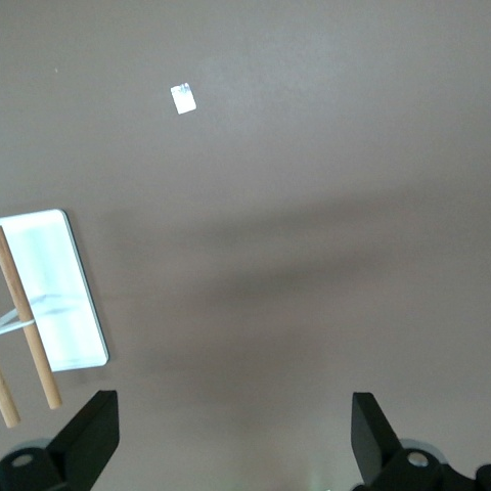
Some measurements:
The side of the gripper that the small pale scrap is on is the left.
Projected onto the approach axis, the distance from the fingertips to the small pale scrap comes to 353 millimeters.
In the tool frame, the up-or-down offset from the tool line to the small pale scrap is 227 millimeters up.
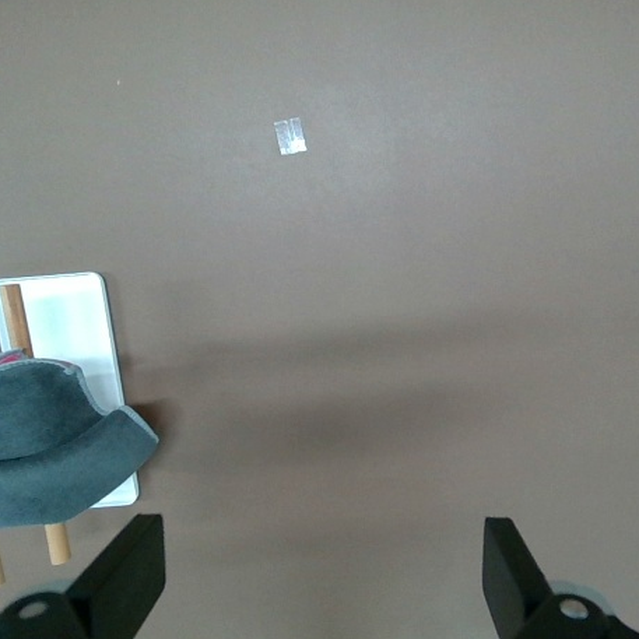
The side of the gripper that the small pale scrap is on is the left.
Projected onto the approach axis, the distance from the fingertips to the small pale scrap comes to 359 millimeters.
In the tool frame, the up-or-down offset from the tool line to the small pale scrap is 207 millimeters up.
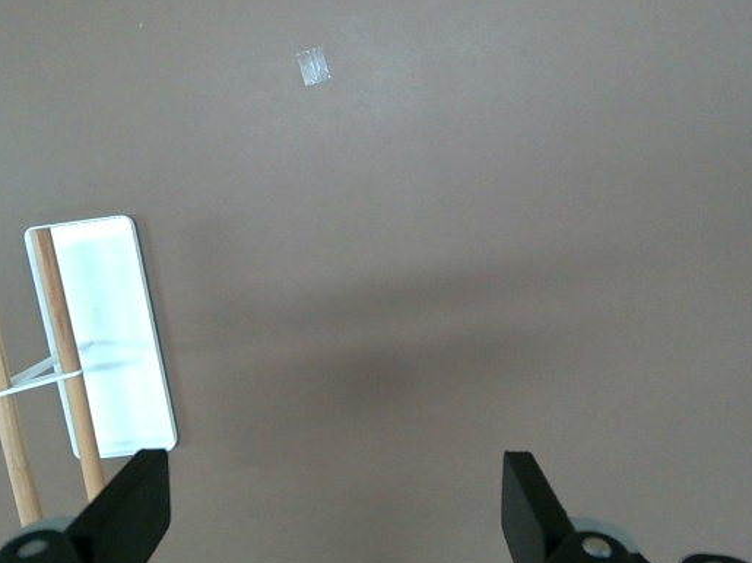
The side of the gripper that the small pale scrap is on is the left.
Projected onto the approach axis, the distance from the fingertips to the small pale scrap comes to 371 millimeters.
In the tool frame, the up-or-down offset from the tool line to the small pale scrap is 200 millimeters up.
